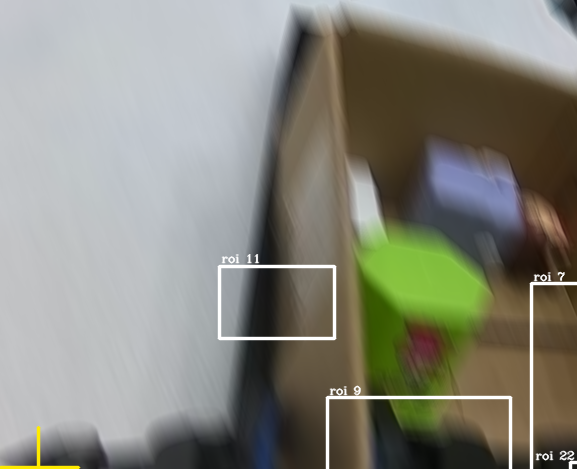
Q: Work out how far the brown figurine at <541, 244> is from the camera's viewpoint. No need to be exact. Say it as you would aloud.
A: twenty-six centimetres
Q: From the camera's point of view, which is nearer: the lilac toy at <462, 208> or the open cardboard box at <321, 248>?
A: the open cardboard box
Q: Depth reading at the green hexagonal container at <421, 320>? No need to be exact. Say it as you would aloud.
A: eighteen centimetres
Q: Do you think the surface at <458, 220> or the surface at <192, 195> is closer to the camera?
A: the surface at <458, 220>
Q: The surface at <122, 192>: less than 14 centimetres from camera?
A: no
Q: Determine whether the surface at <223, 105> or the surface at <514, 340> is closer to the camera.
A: the surface at <514, 340>
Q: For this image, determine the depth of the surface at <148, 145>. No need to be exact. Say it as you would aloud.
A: thirty centimetres
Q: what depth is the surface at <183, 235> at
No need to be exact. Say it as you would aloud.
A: twenty-six centimetres
